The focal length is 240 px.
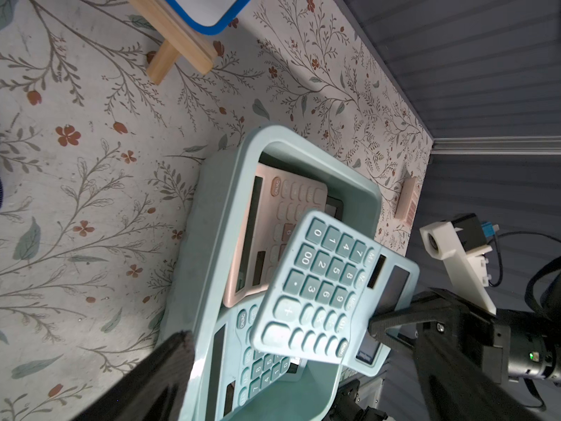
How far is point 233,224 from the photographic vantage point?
0.17 meters

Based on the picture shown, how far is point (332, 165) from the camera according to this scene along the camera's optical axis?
0.748 ft

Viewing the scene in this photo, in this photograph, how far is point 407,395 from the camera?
2.371 feet

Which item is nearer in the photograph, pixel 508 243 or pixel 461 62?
pixel 461 62

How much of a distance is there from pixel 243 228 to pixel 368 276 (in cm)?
12.4

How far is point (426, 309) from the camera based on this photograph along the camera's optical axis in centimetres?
21.0

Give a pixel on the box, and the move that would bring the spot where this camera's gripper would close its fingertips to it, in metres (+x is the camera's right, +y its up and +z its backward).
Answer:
[215,233], offset (-0.055, 0.034, -0.082)

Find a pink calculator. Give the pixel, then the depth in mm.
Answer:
(278, 218), 239 mm

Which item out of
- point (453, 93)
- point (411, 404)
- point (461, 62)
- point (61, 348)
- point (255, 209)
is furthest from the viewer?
point (411, 404)

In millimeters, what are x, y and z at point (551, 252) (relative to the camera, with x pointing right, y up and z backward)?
(693, -101, -544)

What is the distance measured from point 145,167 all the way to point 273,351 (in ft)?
0.70

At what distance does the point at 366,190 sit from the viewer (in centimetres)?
28.0

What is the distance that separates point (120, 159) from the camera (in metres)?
0.25

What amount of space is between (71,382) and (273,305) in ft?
0.76

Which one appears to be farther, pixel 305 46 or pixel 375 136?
pixel 375 136

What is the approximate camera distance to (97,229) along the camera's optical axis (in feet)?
0.81

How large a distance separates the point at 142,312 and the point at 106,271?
6.1 centimetres

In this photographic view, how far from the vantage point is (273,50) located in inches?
12.98

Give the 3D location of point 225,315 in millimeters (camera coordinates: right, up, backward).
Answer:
(-46, -85, -209)
